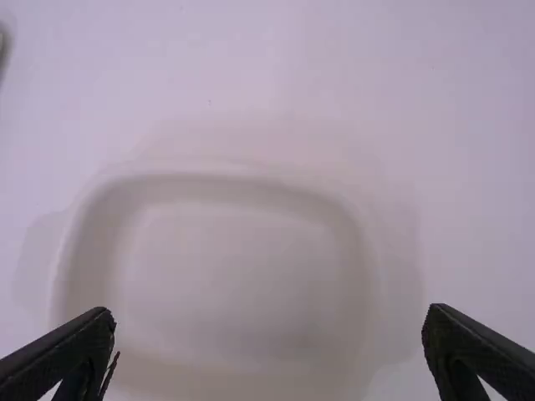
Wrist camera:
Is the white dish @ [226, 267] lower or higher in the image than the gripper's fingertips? higher
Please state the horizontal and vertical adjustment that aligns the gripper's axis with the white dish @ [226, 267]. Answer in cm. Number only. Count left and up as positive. 3.0, -6.5
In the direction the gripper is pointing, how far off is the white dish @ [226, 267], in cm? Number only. 11.4
